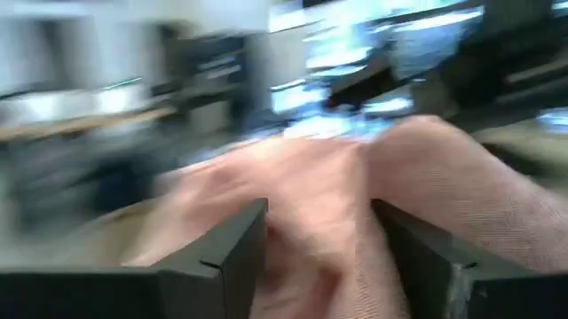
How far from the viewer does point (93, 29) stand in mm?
2871

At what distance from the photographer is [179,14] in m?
3.056

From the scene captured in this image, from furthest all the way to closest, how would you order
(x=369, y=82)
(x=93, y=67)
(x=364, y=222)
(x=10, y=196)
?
(x=93, y=67), (x=10, y=196), (x=369, y=82), (x=364, y=222)

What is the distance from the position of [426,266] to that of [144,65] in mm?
3437

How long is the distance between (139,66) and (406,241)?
3.437 meters

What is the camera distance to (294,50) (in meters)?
3.248

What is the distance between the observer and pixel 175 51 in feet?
9.926

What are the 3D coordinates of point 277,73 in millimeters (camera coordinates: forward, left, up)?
(3247, 104, 1009)

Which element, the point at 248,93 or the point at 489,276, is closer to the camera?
the point at 489,276

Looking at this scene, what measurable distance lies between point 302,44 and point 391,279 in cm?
344.5

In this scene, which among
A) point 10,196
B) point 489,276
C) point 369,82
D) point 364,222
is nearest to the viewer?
point 489,276

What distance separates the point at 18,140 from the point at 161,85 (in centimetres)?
127.9

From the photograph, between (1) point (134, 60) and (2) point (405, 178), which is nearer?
(2) point (405, 178)

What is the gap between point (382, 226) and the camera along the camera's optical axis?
9.1 cm

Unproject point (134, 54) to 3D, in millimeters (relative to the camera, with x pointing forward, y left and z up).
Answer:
(2961, 1581, 1122)

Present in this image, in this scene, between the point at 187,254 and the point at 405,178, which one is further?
the point at 405,178

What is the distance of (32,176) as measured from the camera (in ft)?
7.014

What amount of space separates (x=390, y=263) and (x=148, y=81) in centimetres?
335.0

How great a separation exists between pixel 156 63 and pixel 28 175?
5.037ft

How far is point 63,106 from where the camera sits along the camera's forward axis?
2497 millimetres

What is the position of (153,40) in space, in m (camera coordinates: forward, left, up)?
(2.999, 1.404, 1.285)

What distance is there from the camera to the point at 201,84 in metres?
3.053

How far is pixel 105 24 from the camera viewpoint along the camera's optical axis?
9.550ft
